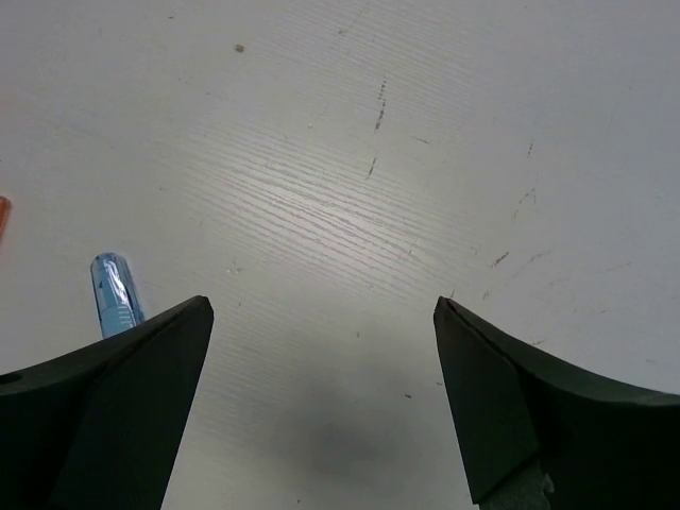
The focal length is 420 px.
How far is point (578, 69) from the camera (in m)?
0.289
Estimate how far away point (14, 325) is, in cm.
28.1
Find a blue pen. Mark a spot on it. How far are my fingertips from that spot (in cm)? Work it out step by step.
Where the fingertips would meet: pixel (322, 307), depth ≈ 14.9 cm
Blue pen: pixel (113, 292), depth ≈ 27.2 cm
Forward = object depth - fingertip depth = 27.2 - 14.9 = 12.3 cm
Right of the fingertips ≈ -14.3 cm
Down from the fingertips ≈ 0.4 cm
Straight-line distance = √(forward² + right² + down²) = √(12.3² + (-14.3)² + 0.4²) = 18.9 cm
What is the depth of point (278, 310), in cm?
28.0
